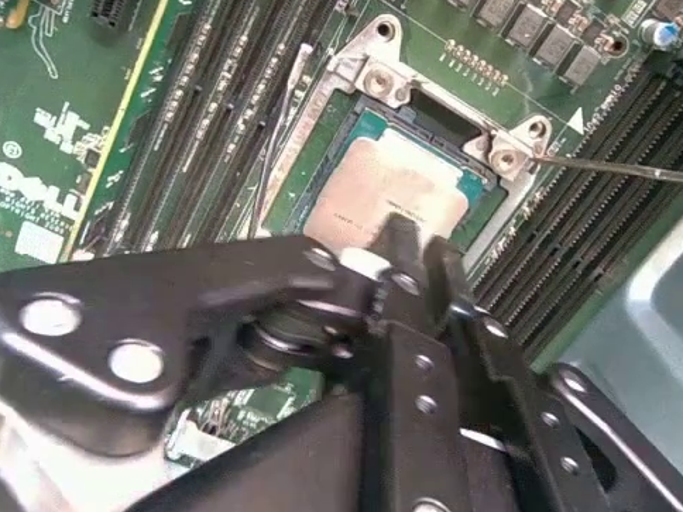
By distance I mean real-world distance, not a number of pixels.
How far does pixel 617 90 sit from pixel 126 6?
147mm

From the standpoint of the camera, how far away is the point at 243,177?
184mm

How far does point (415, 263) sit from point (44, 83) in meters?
0.125

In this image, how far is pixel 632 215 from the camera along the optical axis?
0.618ft

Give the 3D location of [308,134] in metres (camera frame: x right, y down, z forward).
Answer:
(-0.010, -0.038, 0.178)

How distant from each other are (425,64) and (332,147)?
38mm

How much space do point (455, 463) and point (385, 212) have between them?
0.118 metres

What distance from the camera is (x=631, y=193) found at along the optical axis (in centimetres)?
18.2

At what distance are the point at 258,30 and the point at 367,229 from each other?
6.7 centimetres

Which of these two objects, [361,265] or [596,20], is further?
[596,20]

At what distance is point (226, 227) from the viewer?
193mm

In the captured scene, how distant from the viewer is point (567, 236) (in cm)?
18.8

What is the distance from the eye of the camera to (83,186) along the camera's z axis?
0.187 metres

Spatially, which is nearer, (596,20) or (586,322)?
(596,20)

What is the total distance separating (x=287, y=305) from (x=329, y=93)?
89mm

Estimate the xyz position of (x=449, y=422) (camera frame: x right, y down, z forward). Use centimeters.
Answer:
(1.6, 2.4, 7.9)

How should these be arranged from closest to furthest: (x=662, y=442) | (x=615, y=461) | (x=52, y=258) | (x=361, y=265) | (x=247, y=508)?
1. (x=247, y=508)
2. (x=615, y=461)
3. (x=361, y=265)
4. (x=662, y=442)
5. (x=52, y=258)

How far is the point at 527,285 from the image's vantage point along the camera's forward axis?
0.199 metres

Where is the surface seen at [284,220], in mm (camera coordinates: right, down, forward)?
(-19, -12, 189)

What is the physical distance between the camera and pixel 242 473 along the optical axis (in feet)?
0.207

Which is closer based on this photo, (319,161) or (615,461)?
(615,461)

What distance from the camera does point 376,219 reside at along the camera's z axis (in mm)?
183

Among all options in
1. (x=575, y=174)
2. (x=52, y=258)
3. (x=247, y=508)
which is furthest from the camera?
(x=52, y=258)
